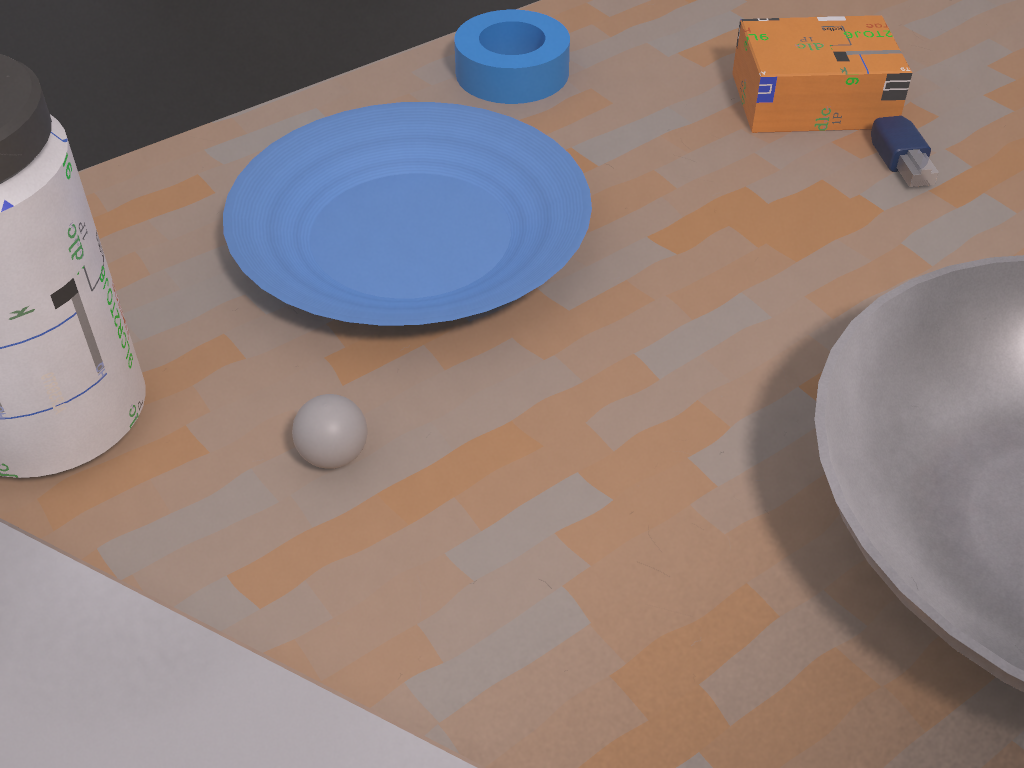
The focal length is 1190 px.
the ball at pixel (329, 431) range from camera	39 cm
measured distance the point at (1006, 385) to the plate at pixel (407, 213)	24 cm
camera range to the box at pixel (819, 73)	53 cm
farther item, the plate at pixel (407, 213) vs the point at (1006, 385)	the plate at pixel (407, 213)
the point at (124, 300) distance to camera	47 cm
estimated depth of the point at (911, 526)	38 cm
